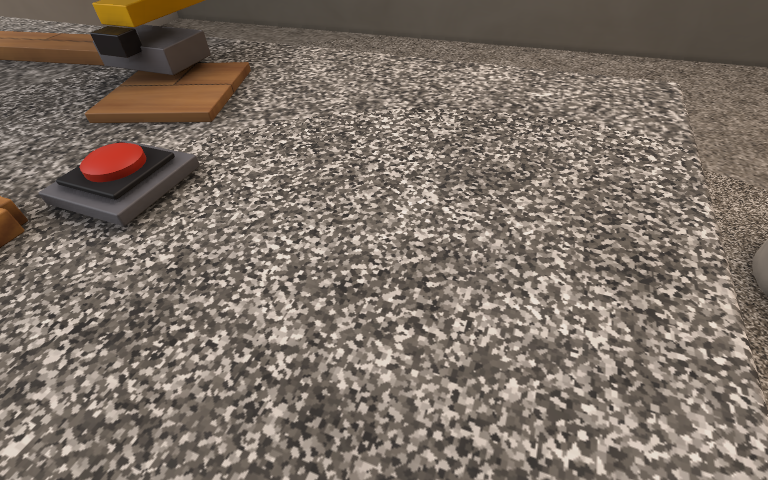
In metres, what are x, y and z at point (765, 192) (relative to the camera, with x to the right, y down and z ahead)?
(1.458, -0.182, 1.566)

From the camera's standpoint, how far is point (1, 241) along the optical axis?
1.144 feet

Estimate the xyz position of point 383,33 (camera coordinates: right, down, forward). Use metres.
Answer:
(-0.004, -1.553, 3.080)

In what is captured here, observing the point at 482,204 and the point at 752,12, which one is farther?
the point at 752,12

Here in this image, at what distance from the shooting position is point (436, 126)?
469 mm

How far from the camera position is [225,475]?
0.213 metres

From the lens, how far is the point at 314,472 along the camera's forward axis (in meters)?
0.212

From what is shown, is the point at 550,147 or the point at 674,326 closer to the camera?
the point at 674,326

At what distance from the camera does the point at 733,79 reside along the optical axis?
7.491 feet

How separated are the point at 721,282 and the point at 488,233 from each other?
0.537 ft

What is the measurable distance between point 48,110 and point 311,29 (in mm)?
3115

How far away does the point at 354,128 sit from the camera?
0.475 meters

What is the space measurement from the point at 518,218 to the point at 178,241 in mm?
289

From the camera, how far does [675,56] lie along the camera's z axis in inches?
98.63

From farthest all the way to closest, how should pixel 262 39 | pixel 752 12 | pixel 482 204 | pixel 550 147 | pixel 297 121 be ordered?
pixel 262 39, pixel 752 12, pixel 297 121, pixel 550 147, pixel 482 204

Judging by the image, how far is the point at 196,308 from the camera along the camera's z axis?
0.294 meters

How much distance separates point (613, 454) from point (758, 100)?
273.0 centimetres

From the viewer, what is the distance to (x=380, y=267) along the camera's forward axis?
0.315 m

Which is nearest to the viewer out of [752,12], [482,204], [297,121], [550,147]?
[482,204]

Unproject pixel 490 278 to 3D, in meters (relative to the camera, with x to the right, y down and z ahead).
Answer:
(0.078, 0.028, 0.302)

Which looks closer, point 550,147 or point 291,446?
point 291,446

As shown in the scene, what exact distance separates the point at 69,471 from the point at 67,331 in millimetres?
103

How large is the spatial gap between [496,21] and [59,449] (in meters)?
3.115
